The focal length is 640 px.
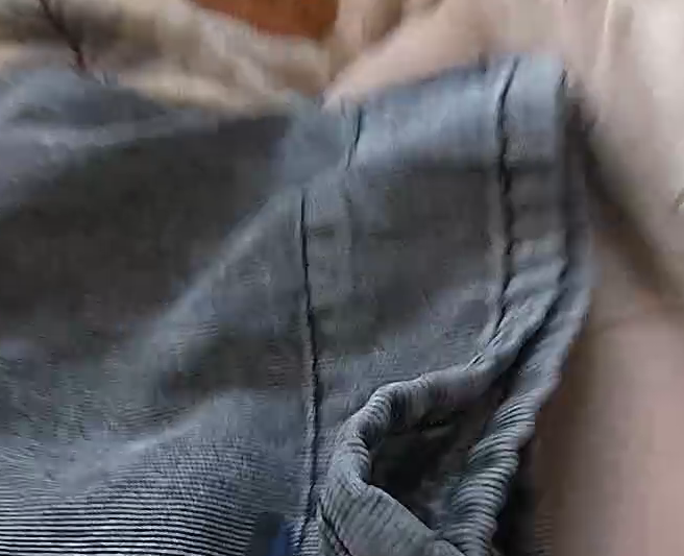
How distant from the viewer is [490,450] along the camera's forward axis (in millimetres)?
115

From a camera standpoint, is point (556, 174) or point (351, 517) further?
point (556, 174)

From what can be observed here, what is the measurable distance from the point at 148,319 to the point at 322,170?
0.06m

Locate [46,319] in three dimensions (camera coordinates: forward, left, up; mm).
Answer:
(159, 79, -9)

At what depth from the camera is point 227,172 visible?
0.18 m

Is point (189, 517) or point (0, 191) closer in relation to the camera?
point (189, 517)

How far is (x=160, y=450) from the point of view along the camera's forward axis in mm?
134

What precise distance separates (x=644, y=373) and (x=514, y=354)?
1.49 inches

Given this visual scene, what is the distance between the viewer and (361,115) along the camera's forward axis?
178mm

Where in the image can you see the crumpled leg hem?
[419, 493]

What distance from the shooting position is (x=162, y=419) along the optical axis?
0.467 ft

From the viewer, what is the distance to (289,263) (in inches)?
5.99

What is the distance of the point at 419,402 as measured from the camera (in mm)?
116

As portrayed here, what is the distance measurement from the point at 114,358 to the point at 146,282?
0.02 metres

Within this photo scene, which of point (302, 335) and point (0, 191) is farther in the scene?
point (0, 191)

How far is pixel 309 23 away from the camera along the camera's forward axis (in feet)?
0.85

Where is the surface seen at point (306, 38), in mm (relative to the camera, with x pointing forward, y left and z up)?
(257, 15, 101)
